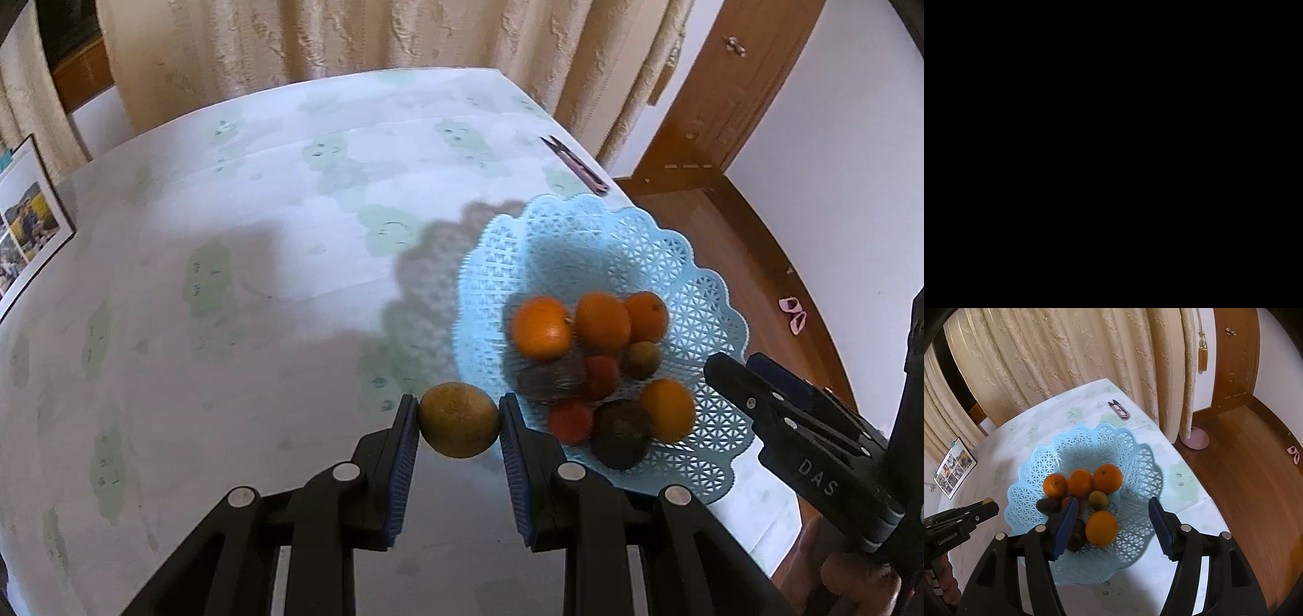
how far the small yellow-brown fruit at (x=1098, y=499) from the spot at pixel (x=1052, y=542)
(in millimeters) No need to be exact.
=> Around 113 millimetres
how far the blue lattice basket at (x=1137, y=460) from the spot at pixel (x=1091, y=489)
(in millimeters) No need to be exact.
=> Around 71 millimetres
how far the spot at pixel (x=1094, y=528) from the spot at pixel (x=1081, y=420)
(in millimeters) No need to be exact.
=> Around 259 millimetres
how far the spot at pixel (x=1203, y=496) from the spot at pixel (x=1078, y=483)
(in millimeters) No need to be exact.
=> Around 170 millimetres
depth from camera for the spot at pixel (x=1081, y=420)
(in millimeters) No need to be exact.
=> Around 331 millimetres
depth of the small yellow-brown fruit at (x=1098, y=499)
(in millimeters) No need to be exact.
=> Around 179 millimetres
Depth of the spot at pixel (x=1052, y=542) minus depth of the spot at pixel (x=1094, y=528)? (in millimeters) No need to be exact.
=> Around -76 millimetres
